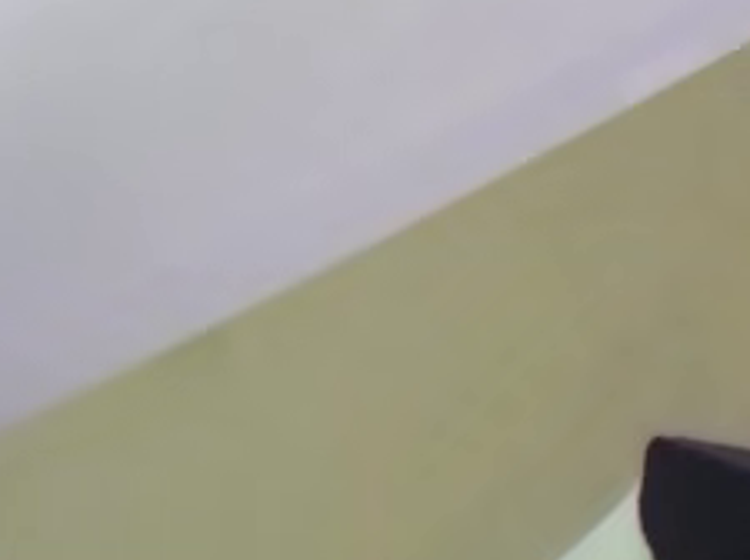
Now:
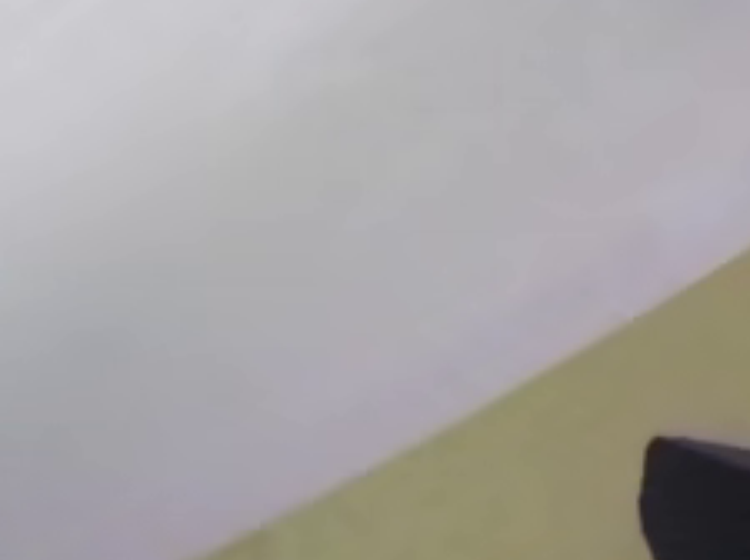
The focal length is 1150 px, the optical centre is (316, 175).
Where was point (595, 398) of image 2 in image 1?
[580, 191]
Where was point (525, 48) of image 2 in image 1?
out of view
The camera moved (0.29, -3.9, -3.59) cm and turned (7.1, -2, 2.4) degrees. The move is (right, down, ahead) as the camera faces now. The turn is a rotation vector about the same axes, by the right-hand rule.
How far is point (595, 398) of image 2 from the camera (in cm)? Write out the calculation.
Same point in image 1: (580, 191)
Lens distortion: too large to triangulate
Depth ≈ 47.1 cm
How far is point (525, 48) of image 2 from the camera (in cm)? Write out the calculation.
Same point in image 1: out of view, so can't triangulate
Depth ≈ 51.5 cm
